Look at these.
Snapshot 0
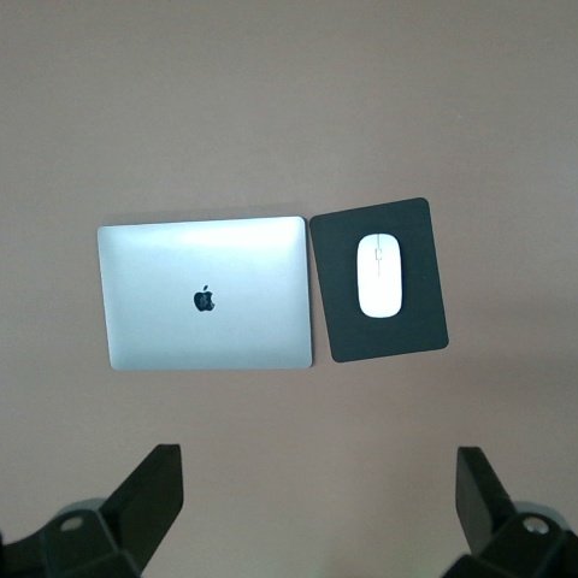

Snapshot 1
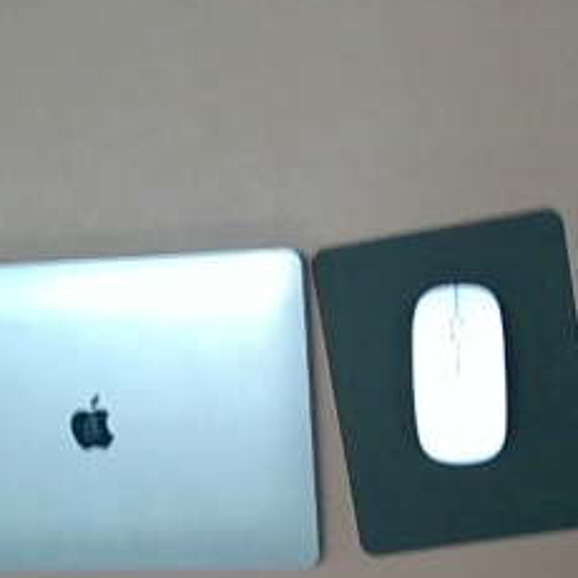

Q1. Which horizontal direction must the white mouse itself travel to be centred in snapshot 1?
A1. left

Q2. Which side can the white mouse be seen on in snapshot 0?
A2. right

